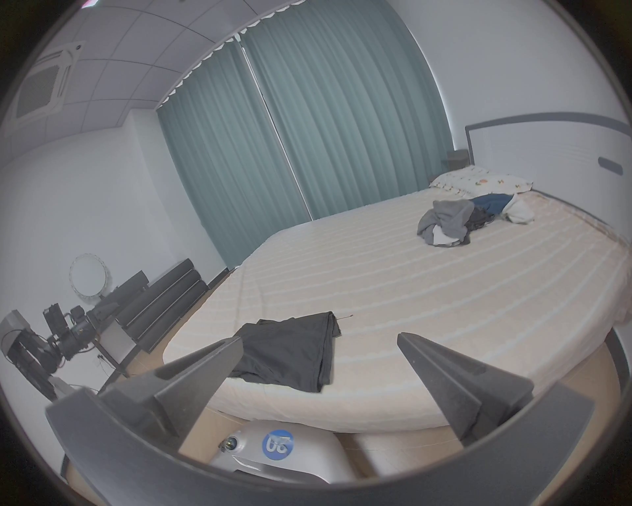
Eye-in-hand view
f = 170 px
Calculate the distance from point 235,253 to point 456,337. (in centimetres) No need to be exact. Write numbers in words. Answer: two hundred sixty-three centimetres
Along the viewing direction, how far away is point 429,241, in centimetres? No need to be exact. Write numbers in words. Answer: fifty-eight centimetres
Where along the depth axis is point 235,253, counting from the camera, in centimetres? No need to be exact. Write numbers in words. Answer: two hundred forty-three centimetres
